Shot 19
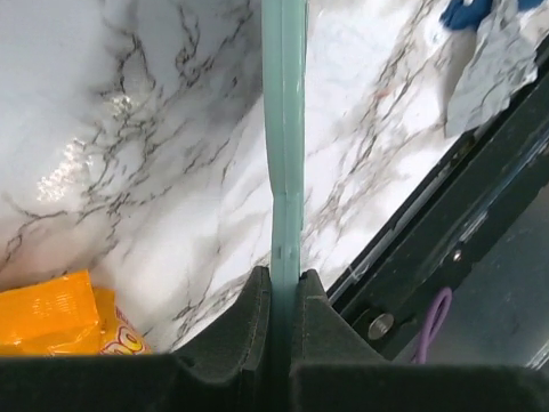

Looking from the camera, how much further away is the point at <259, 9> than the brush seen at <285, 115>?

10.8 cm more distance.

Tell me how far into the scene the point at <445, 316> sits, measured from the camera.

46.8 cm or so.

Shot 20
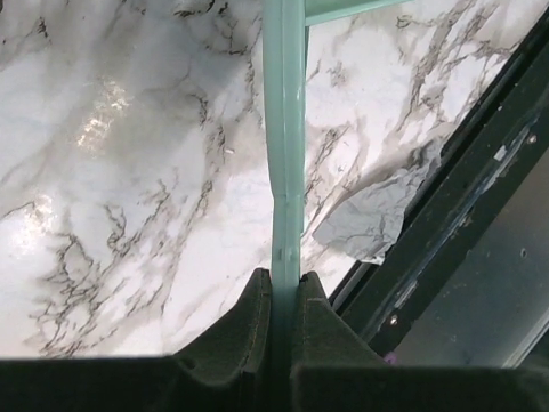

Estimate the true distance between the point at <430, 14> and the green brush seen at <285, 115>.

Roughly 25.2 cm in a straight line.

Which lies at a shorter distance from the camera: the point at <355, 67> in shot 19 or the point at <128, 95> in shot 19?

The point at <128, 95> in shot 19, I think.

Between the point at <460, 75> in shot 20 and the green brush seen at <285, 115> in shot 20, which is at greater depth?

The point at <460, 75> in shot 20 is the farther one.

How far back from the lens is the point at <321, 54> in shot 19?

Looks like 24.8 cm.

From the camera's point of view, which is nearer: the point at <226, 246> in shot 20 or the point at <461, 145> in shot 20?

The point at <226, 246> in shot 20 is nearer.

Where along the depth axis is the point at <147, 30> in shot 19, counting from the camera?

I'd estimate 20.2 cm.

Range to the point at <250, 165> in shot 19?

The point at <250, 165> in shot 19 sits about 26.2 cm away.

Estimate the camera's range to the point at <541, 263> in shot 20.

62.5 cm.

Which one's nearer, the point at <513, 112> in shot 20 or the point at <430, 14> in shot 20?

Closer: the point at <430, 14> in shot 20

